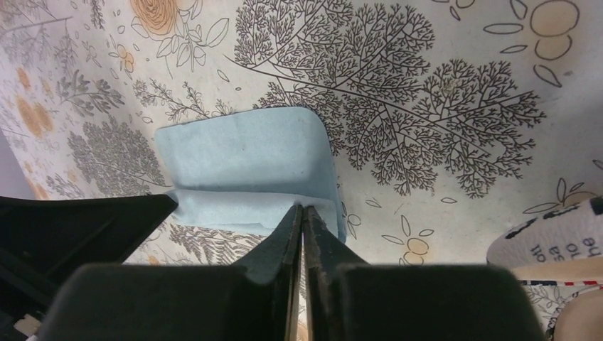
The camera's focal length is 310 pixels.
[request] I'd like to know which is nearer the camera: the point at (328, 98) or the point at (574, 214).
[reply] the point at (574, 214)
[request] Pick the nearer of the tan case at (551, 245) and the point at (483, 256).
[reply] the tan case at (551, 245)
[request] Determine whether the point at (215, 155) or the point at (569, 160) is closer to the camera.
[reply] the point at (569, 160)
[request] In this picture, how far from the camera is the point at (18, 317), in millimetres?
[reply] 152 mm
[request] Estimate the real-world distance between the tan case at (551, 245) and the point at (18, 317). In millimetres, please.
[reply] 221 mm
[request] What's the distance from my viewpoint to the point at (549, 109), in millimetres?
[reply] 94 mm
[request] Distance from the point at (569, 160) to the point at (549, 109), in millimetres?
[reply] 18 mm
